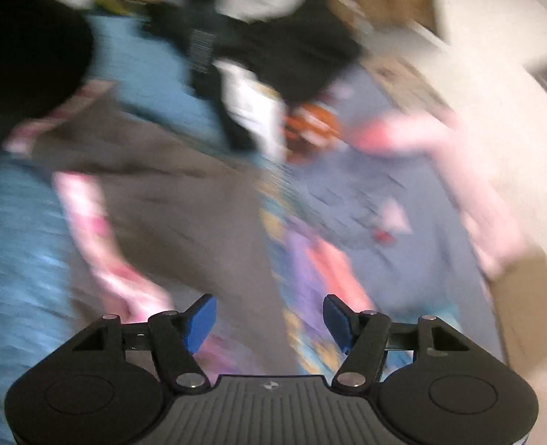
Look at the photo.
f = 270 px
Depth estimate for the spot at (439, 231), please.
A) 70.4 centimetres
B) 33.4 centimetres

A) 70.4 centimetres

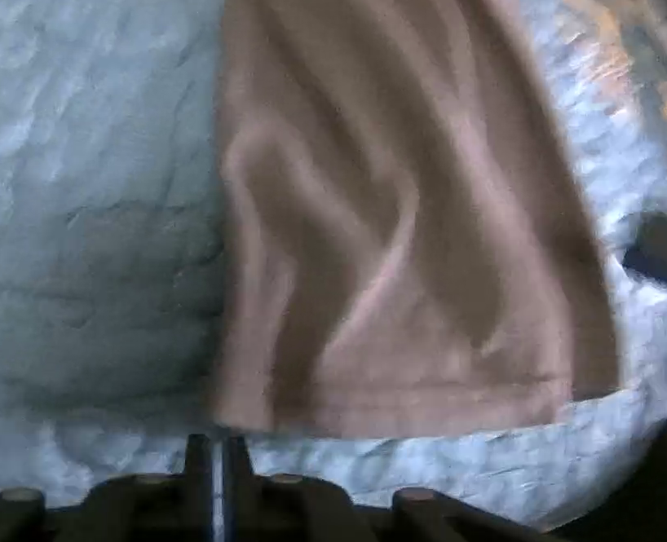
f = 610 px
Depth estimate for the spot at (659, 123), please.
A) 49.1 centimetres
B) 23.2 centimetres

A) 49.1 centimetres

